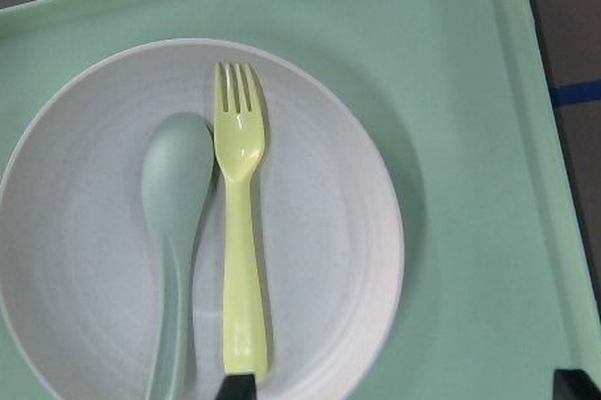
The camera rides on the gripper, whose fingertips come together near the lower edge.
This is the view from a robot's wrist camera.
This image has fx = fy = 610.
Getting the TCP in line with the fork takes seventy-two millimetres left and seventy-six millimetres up.
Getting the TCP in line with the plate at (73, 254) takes one hundred fifty-eight millimetres left and two millimetres up.
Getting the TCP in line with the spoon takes one hundred one millimetres left and fifty-three millimetres up.
